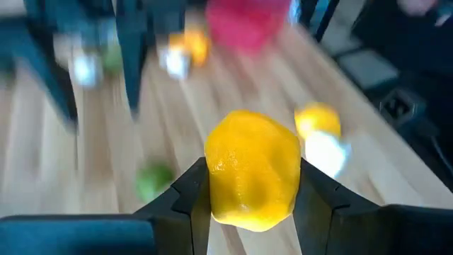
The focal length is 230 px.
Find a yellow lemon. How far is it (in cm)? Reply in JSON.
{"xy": [252, 170], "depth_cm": 8.7}
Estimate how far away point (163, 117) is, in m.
0.364
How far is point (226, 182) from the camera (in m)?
0.088
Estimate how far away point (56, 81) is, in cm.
18.7
